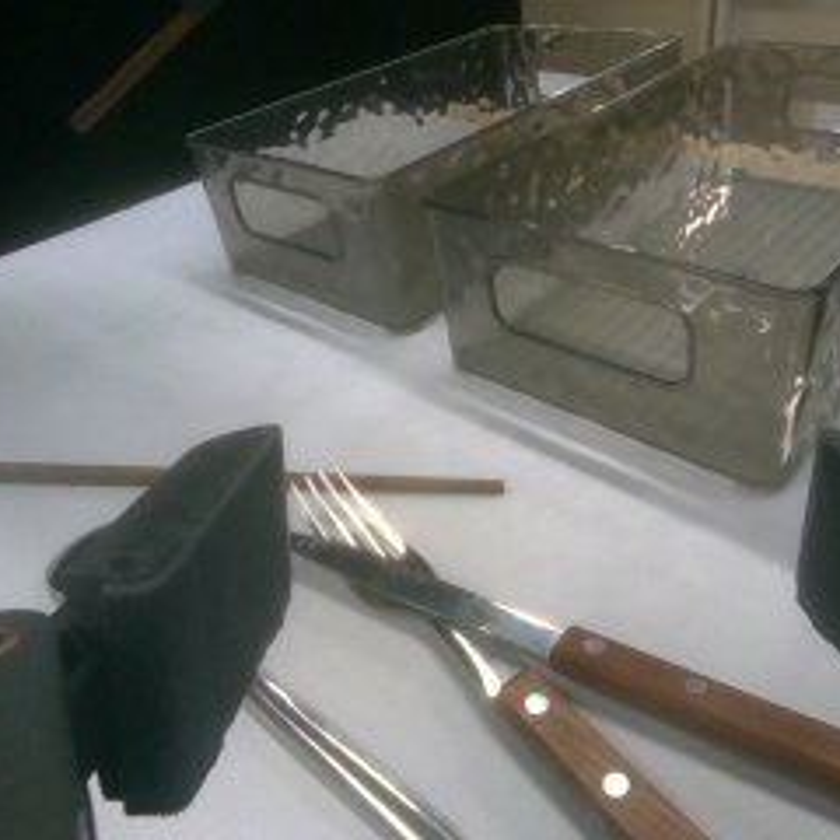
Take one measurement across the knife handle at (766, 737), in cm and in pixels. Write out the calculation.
Actual size: about 1.3 cm
Edges: (756, 759), (780, 708)
Apparent size = sqrt((780 - 756)^2 + (759 - 708)^2) = 56 px
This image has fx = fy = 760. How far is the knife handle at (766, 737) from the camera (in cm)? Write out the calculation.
Distance from the camera = focal length * actual size / apparent size = 760 * 1.3 / 56 = 17.6 cm
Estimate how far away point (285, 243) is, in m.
0.382
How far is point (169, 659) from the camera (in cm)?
6.6
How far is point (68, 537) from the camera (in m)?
0.276
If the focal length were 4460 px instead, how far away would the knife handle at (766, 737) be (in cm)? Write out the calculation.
Distance from the camera = focal length * actual size / apparent size = 4460 * 1.3 / 56 = 103.5 cm
